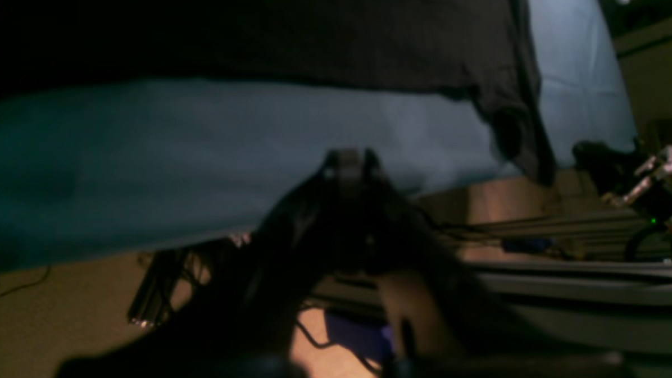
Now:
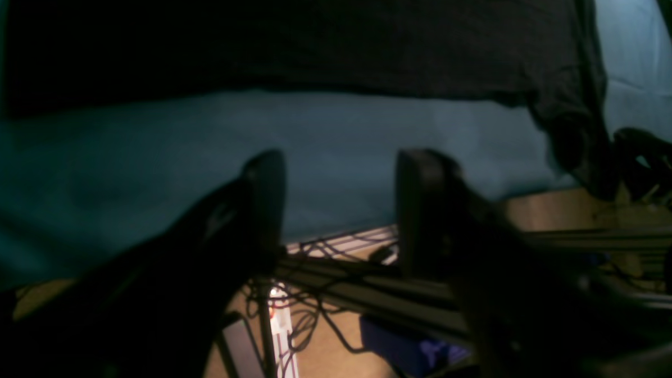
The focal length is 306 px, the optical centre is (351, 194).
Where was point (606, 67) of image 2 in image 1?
[540, 68]
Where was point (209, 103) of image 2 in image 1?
[146, 89]
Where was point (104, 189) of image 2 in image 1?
[27, 177]
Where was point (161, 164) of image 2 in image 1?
[92, 152]
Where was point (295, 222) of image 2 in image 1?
[243, 210]
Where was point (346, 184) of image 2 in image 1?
[296, 172]
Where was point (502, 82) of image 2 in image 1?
[446, 77]
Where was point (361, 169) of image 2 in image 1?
[311, 158]
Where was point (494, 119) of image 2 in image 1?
[440, 112]
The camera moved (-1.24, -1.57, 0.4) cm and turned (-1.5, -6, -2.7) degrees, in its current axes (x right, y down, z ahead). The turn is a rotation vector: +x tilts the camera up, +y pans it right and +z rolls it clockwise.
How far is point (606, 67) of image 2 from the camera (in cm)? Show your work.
Match in image 1: (540, 68)
Lens distortion: small
Corrected for the turn = (540, 68) rotated by (1.5, 6, 2.7) degrees = (597, 59)
Parallax in x = 597 − 606 = -9 px, too small to triangulate
Estimated depth ≈ 51.2 cm
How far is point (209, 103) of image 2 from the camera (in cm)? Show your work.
Match in image 1: (146, 89)
Lens distortion: small
Corrected for the turn = (146, 89) rotated by (1.5, 6, 2.7) degrees = (193, 78)
Parallax in y = 78 − 103 = -25 px
Pixels from centre = 78 − 194 = -116 px
Depth = (focal length × move down − pixels from centre × move ahead) ÷ parallax = (306 × (-1.57) − (-116) × 0.4) ÷ (-25) = (-480.42 − (-46.4)) ÷ (-25) = -434.02 ÷ (-25) = 17.4 cm
